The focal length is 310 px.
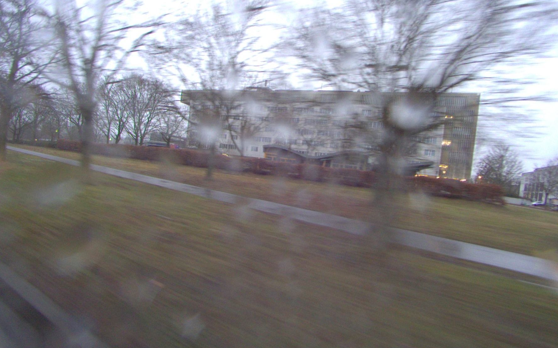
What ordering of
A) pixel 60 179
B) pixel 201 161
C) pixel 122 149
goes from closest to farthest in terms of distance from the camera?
pixel 60 179 → pixel 201 161 → pixel 122 149

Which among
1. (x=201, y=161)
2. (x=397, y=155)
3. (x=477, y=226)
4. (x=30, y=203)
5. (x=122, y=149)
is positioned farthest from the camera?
(x=122, y=149)

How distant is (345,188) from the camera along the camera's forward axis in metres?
32.5

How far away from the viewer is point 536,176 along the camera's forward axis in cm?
5783

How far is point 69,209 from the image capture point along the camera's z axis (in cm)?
633

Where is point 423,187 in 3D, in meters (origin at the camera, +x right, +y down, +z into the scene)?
(14.74, 1.33, 30.93)

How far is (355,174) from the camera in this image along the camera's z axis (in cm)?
3367

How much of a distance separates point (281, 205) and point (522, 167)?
6461 centimetres

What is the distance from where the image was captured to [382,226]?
5342mm

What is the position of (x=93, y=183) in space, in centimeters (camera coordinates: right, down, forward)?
(-642, 32, 1081)

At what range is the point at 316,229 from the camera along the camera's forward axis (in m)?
7.56

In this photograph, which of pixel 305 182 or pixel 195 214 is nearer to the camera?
pixel 195 214

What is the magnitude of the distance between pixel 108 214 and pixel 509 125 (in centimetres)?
1383

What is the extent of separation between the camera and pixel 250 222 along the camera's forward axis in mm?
7470

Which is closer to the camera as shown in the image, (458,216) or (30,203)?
(30,203)

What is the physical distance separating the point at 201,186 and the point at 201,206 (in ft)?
23.9

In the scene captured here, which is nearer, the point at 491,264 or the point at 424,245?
the point at 491,264

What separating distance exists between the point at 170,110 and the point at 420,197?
23641mm

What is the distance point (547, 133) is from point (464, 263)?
1074 cm

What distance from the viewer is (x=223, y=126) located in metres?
21.3

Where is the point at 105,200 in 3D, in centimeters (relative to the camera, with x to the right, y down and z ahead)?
(-449, 67, 811)

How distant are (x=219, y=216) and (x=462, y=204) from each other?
2731cm

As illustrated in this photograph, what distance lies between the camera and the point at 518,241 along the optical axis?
30.6ft
